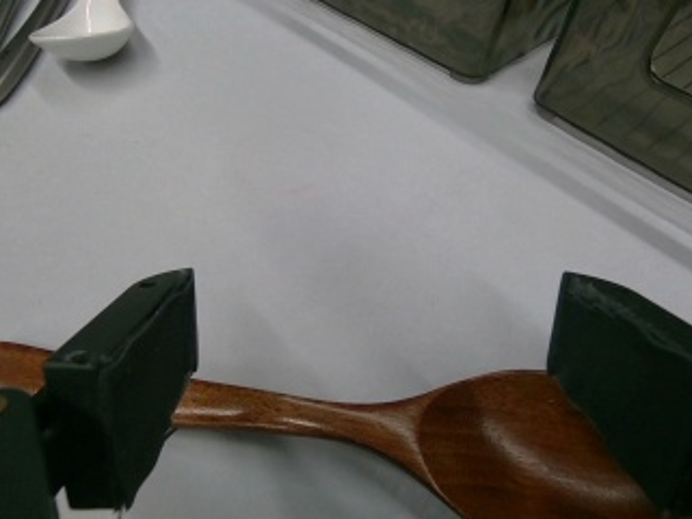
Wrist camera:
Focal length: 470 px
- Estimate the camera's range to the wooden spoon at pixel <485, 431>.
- roughly 11.3 centimeters
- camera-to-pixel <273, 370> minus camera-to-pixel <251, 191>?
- roughly -4.1 centimeters
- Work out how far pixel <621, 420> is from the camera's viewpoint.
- roughly 7.6 centimeters
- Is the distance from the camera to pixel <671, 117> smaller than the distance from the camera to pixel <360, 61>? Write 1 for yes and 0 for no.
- 1
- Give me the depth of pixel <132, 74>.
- roughly 21.4 centimeters
